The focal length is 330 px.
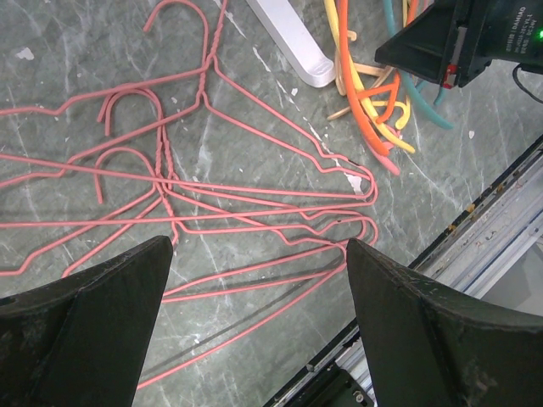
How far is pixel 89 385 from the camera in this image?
0.289 feet

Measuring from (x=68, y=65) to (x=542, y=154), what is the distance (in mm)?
595

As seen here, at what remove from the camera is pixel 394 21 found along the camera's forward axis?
386 mm

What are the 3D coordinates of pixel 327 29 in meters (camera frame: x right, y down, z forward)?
(0.063, -0.198, 0.371)

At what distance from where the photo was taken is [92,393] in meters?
0.09

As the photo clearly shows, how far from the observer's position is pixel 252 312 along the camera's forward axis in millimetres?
372

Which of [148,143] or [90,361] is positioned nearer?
[90,361]

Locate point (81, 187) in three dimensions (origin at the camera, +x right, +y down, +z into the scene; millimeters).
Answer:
(-184, -17, 321)

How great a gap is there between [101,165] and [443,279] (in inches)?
16.84

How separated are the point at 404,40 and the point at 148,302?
32.1 centimetres

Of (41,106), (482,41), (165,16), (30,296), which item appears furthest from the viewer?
(165,16)

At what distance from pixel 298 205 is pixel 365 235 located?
93 mm

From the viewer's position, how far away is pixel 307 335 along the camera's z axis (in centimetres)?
39.0

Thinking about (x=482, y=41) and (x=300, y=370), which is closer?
(x=482, y=41)

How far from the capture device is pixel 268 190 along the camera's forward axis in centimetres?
35.3

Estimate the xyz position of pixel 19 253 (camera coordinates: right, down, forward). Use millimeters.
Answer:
(-238, 46, 312)

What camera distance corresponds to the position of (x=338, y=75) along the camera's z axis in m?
0.36

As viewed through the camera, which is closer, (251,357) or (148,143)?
(148,143)

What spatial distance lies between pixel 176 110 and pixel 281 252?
188 mm

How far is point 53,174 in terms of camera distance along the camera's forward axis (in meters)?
0.31

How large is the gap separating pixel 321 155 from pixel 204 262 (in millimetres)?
173

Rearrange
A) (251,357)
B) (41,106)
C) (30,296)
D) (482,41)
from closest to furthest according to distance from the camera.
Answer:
1. (30,296)
2. (482,41)
3. (41,106)
4. (251,357)

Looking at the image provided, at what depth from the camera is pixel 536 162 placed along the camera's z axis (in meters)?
0.46
